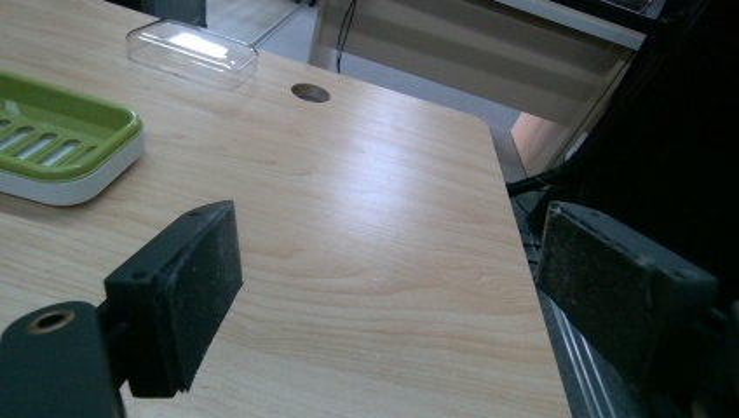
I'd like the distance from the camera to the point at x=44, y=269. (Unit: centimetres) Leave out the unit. 21.8
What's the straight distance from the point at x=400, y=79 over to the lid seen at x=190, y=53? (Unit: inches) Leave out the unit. 45.6
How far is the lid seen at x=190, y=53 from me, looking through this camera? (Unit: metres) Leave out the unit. 0.425
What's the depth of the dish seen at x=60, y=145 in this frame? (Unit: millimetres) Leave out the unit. 280
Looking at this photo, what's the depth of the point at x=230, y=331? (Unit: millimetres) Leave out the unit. 218
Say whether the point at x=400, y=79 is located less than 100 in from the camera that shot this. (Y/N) Y
